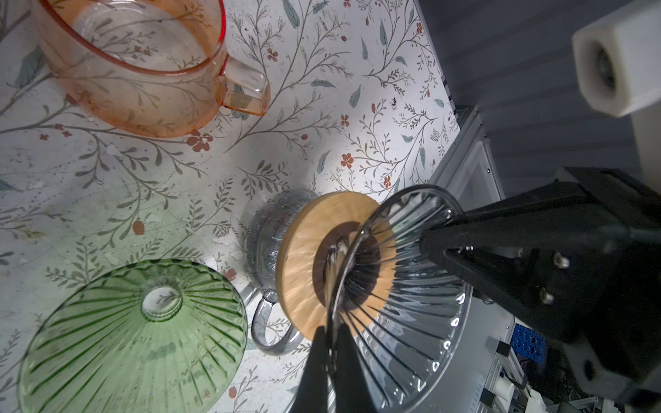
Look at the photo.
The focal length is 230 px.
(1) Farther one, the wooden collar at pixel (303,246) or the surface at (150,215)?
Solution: surface at (150,215)
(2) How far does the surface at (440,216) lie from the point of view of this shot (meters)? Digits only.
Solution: 0.145
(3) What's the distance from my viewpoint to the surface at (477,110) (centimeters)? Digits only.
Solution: 48.4
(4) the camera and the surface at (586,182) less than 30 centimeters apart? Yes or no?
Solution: yes
